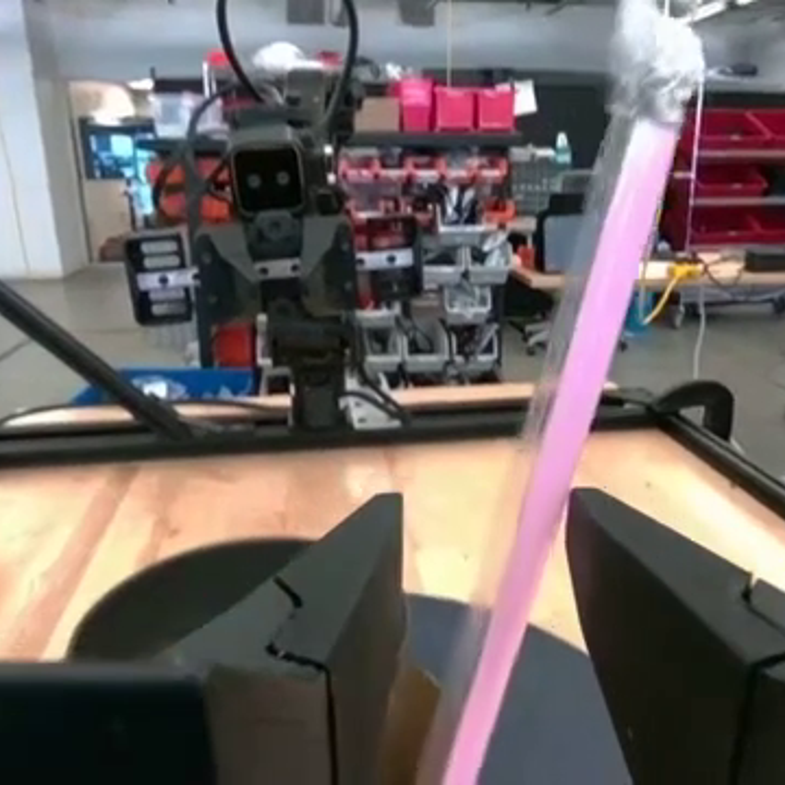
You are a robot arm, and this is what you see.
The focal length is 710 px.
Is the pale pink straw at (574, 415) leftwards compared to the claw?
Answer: No.
